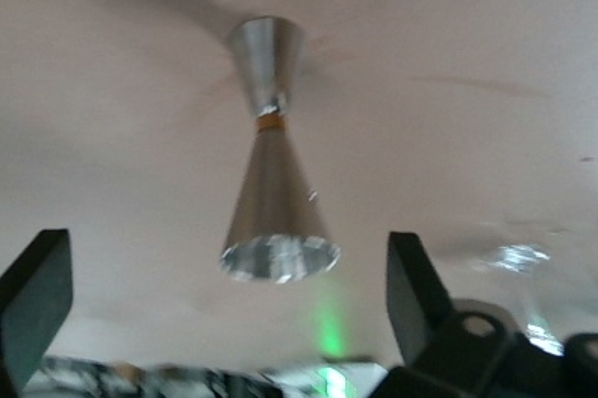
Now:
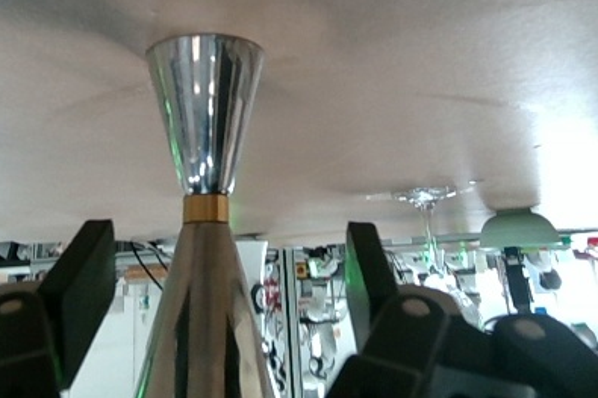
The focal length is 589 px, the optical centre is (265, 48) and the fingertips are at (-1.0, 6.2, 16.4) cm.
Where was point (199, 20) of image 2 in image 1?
[258, 3]
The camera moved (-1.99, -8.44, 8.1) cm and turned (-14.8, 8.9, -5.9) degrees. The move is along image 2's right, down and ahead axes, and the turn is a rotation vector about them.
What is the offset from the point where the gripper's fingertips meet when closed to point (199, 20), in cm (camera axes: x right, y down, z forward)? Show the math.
In image 1: (258, 3)
Lens distortion: small
Corrected for the turn = (258, 3) rotated by (14.8, -8.9, 5.9) degrees = (175, -164)
Disparity in y = -164 - 20 = -184 px
Pixels from centre = -164 - 48 = -212 px
Depth = (focal length * move down - pixels from centre * move ahead) / disparity = (589 * (-8.44) - (-212) * 8.1) / (-184) = (-4971.16 - (-1717.2)) / (-184) = -3253.96 / (-184) = 17.7 cm
Right of the camera = (x - centre x) * depth / focal length = (199 - 265) * 17.7 / 589 = -2.0 cm
Down from the camera = (y - centre y) * depth / focal length = (20 - 48) * 17.7 / 589 = -0.8 cm
From the fingertips = (right, down, depth) - fingertips = (-2.0, -0.8, 17.7) - (-1.0, 6.2, 16.4) = (-1.0, -7.0, 1.3) cm
Would closing now pinch that exact spot? no
